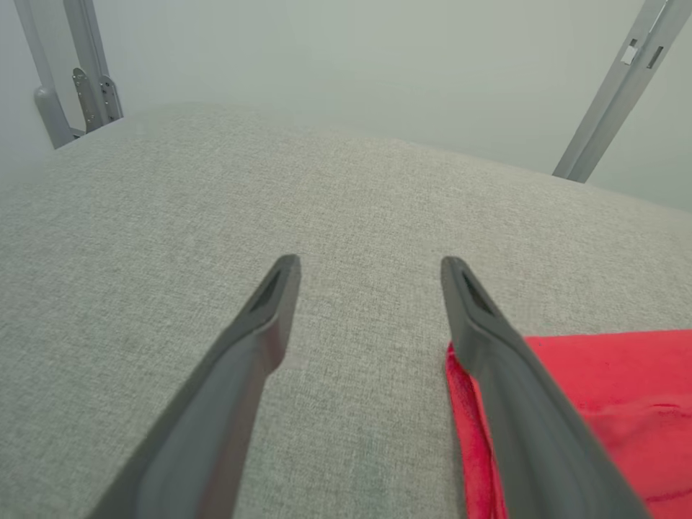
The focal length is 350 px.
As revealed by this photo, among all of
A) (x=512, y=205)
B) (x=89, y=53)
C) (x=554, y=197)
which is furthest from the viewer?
(x=89, y=53)

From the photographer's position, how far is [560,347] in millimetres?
199

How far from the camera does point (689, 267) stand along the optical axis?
275 millimetres

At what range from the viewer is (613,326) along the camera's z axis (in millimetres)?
215

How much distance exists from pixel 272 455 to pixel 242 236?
0.136 meters

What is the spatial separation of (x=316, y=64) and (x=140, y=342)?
62.5 cm

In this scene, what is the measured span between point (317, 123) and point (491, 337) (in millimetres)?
374

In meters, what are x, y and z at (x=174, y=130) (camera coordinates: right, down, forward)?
(-0.172, -0.131, 0.350)

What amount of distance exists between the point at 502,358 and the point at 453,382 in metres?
0.111

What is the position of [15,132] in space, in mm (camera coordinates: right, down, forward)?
(-610, -233, 628)

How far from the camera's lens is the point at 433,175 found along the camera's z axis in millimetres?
334

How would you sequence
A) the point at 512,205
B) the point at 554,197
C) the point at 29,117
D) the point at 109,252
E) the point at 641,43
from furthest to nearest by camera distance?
the point at 29,117 → the point at 641,43 → the point at 554,197 → the point at 512,205 → the point at 109,252

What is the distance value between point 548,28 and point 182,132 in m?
0.574

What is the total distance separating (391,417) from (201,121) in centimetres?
35.3

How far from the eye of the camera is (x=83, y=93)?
0.751 meters

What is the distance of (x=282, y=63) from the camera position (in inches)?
26.01

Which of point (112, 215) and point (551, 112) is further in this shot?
point (551, 112)

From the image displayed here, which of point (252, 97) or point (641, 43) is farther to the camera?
point (252, 97)

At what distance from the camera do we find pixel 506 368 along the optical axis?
0.231 feet

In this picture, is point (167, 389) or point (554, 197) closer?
point (167, 389)

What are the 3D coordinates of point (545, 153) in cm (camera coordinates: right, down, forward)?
(38.6, -20.4, 65.6)

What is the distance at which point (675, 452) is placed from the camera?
6.34 inches

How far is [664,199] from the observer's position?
0.655 metres
